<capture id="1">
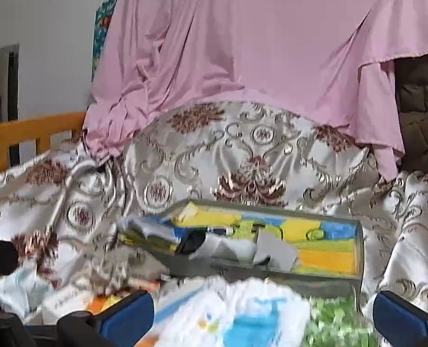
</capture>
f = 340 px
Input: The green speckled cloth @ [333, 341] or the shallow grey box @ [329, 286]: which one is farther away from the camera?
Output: The shallow grey box
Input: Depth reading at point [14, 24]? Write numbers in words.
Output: Fifty-six inches
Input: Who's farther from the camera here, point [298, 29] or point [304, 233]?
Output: Point [298, 29]
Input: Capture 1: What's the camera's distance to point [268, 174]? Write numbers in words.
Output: Thirty inches
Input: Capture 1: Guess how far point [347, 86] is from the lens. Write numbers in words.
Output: Forty-two inches
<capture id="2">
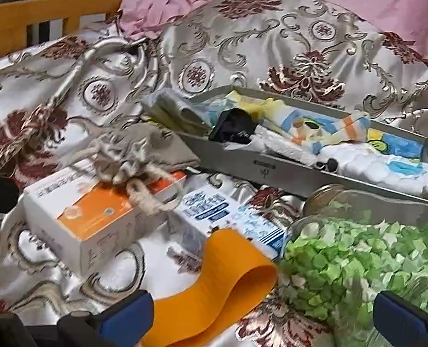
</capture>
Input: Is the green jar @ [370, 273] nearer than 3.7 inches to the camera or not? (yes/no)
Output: No
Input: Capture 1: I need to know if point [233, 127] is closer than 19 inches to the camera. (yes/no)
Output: No
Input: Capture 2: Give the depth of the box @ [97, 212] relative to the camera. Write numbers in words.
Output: Nine inches
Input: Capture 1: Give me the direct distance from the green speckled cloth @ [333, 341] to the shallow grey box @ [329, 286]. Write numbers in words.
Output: Four inches
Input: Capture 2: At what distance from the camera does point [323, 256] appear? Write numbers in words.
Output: Nine inches
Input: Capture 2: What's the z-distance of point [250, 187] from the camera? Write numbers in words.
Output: Fourteen inches
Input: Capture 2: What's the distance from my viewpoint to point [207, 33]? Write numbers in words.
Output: Twenty-six inches
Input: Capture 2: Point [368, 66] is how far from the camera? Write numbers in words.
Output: Twenty-four inches
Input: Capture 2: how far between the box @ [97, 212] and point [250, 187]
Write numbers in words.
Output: Seven inches
